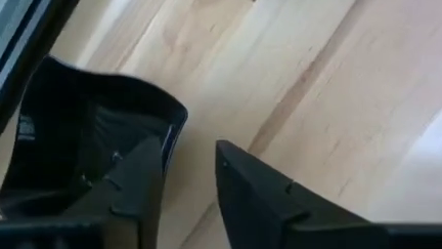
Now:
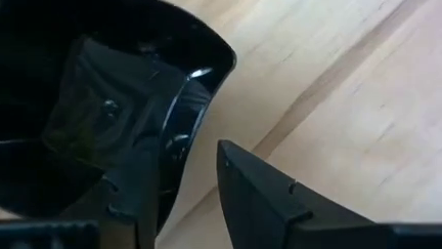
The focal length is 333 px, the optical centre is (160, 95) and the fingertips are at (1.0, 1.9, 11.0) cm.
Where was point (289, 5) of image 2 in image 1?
[240, 58]
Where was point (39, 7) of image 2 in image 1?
[53, 91]
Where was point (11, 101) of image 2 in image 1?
[41, 163]
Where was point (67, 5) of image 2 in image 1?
[72, 87]
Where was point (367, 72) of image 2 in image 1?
[309, 103]
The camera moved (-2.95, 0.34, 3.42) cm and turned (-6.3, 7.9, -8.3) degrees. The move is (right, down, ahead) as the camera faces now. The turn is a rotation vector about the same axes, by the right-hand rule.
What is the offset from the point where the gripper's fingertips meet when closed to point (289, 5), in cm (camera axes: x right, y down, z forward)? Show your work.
In image 1: (240, 58)
Lens distortion: small
With the camera's turn undone = (240, 58) rotated by (6.3, -7.9, 8.3) degrees = (201, 30)
Shift in x = 201 - 289 = -88 px
Pixels from centre = 201 - 160 = 41 px
Depth = (focal length * move right - pixels from centre * move ahead) / shift = (333 * (-2.95) - 41 * 3.42) / (-88) = (-982.35 - 140.22) / (-88) = -1122.57 / (-88) = 12.8 cm
Right of the camera = (x - centre x) * depth / focal length = (289 - 160) * 12.8 / 333 = 5.0 cm
Down from the camera = (y - centre y) * depth / focal length = (5 - 95) * 12.8 / 333 = -3.5 cm
From the fingertips = (right, down, depth) - fingertips = (5.0, -3.5, 12.8) - (1.0, 1.9, 11.0) = (4.0, -5.4, 1.8) cm
Between the fingers? no
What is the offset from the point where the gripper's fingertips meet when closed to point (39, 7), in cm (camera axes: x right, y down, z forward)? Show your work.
In image 1: (53, 91)
Lens distortion: small
With the camera's turn undone = (53, 91) rotated by (6.3, -7.9, 8.3) degrees = (3, 33)
Shift in x = 3 - 39 = -36 px
Pixels from centre = 3 - 160 = -157 px
Depth = (focal length * move right - pixels from centre * move ahead) / shift = (333 * (-2.95) - (-157) * 3.42) / (-36) = (-982.35 - (-536.94)) / (-36) = -445.41 / (-36) = 12.4 cm
Right of the camera = (x - centre x) * depth / focal length = (39 - 160) * 12.4 / 333 = -4.5 cm
Down from the camera = (y - centre y) * depth / focal length = (7 - 95) * 12.4 / 333 = -3.3 cm
From the fingertips = (right, down, depth) - fingertips = (-4.5, -3.3, 12.4) - (1.0, 1.9, 11.0) = (-5.5, -5.2, 1.4) cm
Between the fingers? no
